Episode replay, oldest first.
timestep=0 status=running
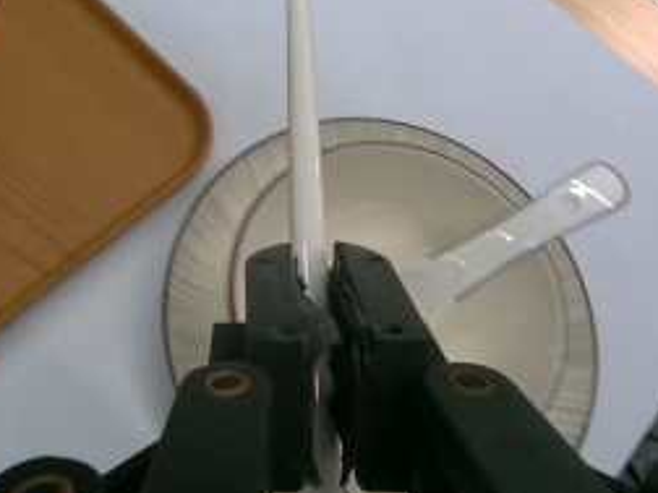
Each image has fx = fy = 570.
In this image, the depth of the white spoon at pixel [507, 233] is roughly 210 millimeters.
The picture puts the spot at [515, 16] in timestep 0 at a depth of 362 millimeters.
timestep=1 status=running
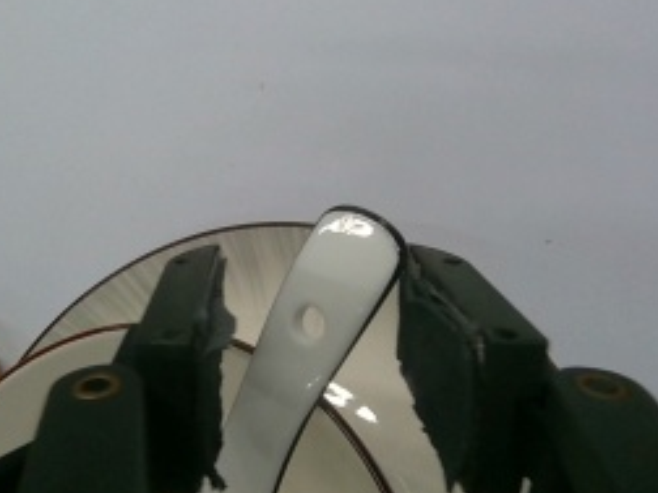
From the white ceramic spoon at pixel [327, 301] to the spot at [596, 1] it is 182 millimeters.
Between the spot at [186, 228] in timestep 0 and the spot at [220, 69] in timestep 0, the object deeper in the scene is the spot at [220, 69] in timestep 0.
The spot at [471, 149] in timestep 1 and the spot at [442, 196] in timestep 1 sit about 20 millimeters from each other.
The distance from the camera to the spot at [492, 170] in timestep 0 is 275 millimeters.
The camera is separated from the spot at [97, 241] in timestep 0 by 240 millimeters.
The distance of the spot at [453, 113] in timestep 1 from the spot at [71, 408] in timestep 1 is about 179 millimeters.
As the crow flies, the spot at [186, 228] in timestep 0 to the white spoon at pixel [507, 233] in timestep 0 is 122 millimeters.
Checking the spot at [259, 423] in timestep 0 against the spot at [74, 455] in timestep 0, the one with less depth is the spot at [259, 423] in timestep 0.
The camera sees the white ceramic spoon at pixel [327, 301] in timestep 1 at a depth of 96 millimeters.
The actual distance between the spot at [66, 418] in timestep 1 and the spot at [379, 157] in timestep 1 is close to 165 millimeters.
